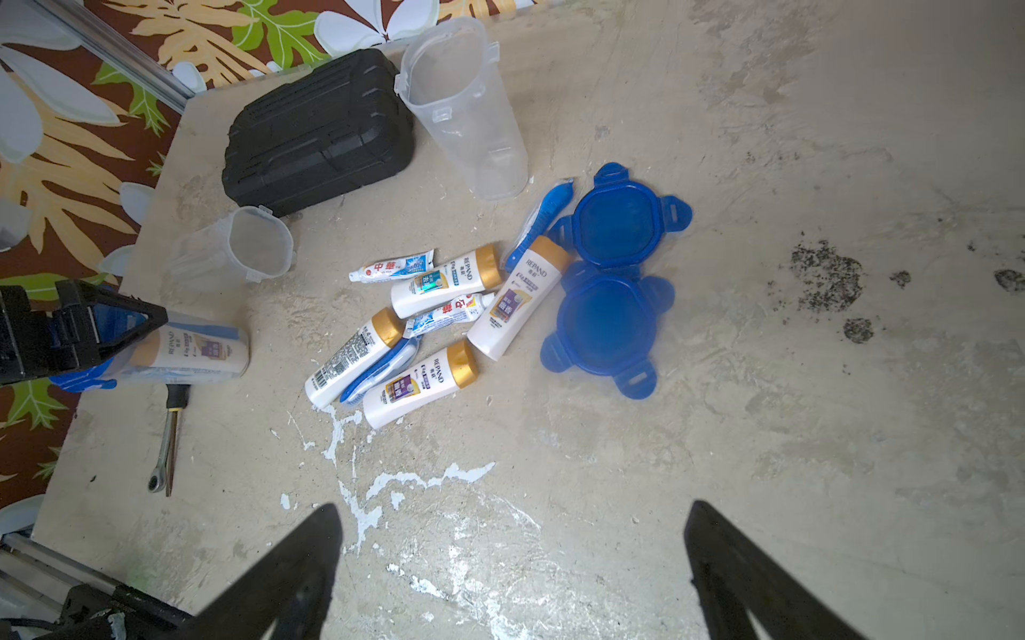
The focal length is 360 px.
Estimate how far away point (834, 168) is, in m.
0.304
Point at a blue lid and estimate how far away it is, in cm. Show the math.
Pixel: (621, 221)
Edge pixels: (593, 263), (648, 188)
Apparent size = sqrt((648 - 593)^2 + (263 - 188)^2) = 93 px
Actual size: about 8.5 cm
Distance from the camera = focal length * actual size / apparent size = 360 * 8.5 / 93 = 32.9 cm
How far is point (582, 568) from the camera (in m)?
0.291
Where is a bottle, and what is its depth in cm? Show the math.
Pixel: (535, 276)
Edge pixels: (479, 350), (557, 245)
Apparent size = sqrt((557 - 479)^2 + (350 - 245)^2) = 131 px
Actual size: about 11.8 cm
Distance from the camera = focal length * actual size / apparent size = 360 * 11.8 / 131 = 32.4 cm
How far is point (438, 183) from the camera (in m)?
0.434
